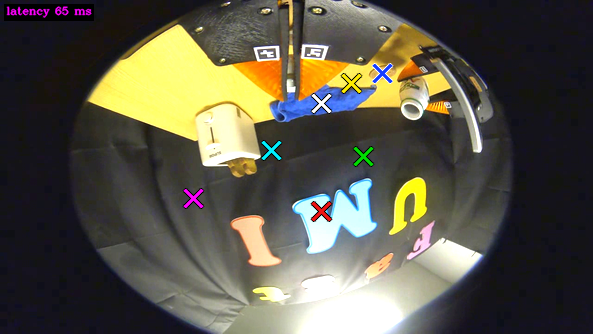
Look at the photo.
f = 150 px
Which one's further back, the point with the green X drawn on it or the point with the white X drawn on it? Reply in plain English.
Between the point with the green X drawn on it and the point with the white X drawn on it, the object deeper in the scene is the point with the green X drawn on it.
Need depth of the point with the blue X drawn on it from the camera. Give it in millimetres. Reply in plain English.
The distance from the camera to the point with the blue X drawn on it is 295 mm.
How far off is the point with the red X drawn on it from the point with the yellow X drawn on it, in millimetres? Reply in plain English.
Measured point to point, the point with the yellow X drawn on it and the point with the red X drawn on it are 556 mm apart.
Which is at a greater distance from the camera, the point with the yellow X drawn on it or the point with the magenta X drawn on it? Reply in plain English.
As for the point with the yellow X drawn on it and the point with the magenta X drawn on it, the farther away is the point with the magenta X drawn on it.
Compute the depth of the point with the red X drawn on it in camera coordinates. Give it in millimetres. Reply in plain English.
The point with the red X drawn on it sits 592 mm from the camera.
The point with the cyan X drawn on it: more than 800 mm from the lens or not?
no
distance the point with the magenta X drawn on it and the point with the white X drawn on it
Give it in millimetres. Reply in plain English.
The point with the magenta X drawn on it and the point with the white X drawn on it are 675 mm apart.
